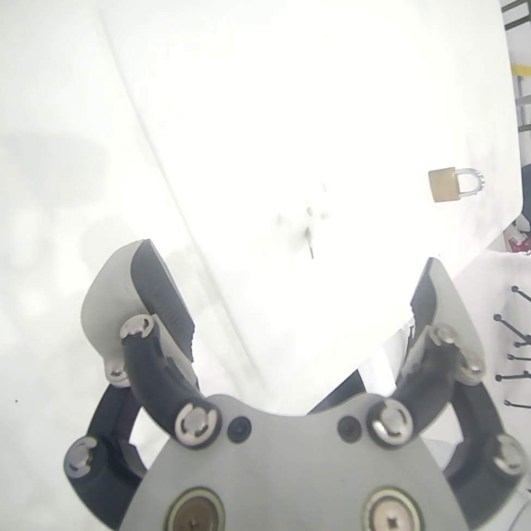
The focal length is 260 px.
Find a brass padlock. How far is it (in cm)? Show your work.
Pixel: (445, 186)
Endpoints: (455, 168), (460, 198)
Apparent size = sqrt((460 - 455)^2 + (198 - 168)^2) = 30 px
Actual size: about 3.9 cm
Depth = focal length * actual size / apparent size = 260 * 3.9 / 30 = 33.8 cm
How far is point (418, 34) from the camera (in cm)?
31.6
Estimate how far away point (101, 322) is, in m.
0.084
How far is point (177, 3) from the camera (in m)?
0.162
